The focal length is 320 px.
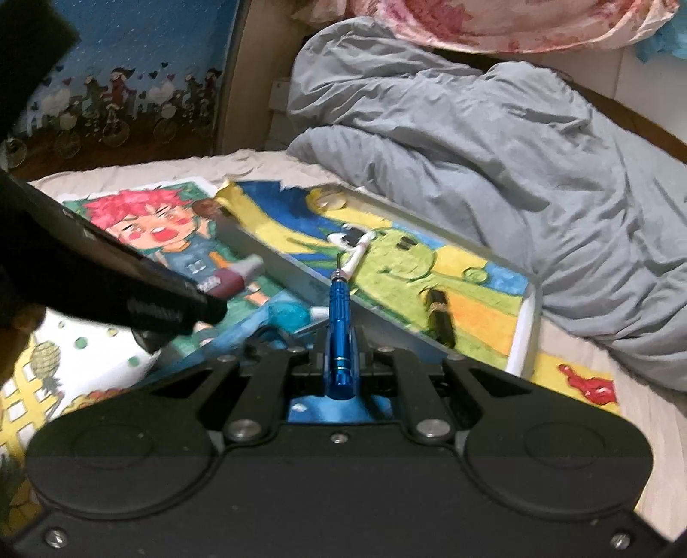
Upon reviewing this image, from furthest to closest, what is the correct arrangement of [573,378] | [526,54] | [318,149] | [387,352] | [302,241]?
[526,54] → [318,149] → [302,241] → [573,378] → [387,352]

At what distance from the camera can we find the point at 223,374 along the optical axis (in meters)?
0.08

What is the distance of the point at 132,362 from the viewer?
0.18 m

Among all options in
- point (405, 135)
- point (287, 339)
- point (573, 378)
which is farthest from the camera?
point (405, 135)

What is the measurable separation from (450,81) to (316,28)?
2.485 feet

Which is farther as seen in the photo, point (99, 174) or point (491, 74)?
point (491, 74)

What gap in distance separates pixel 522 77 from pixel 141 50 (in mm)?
1087

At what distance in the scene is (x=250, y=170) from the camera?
23.36 inches

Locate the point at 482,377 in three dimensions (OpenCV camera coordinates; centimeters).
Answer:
(3.9, 3.0, 7.8)

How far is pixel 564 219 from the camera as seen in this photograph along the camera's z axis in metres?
0.39

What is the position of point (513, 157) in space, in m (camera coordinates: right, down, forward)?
(0.285, -0.182, 0.456)

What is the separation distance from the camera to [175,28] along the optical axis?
28.77 inches

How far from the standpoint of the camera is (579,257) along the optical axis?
13.96 inches

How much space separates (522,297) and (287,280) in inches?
12.18

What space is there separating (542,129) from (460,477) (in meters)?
0.63

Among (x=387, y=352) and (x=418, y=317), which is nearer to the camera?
(x=387, y=352)

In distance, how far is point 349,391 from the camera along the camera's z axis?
0.11 meters

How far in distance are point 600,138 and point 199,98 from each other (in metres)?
1.26

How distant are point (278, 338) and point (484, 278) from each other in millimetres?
308

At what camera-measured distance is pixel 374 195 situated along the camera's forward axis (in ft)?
2.04

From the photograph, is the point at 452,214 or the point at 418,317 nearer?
the point at 418,317

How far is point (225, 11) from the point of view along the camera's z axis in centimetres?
84.6

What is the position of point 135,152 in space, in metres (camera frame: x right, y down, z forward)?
(-0.691, -0.385, 0.857)
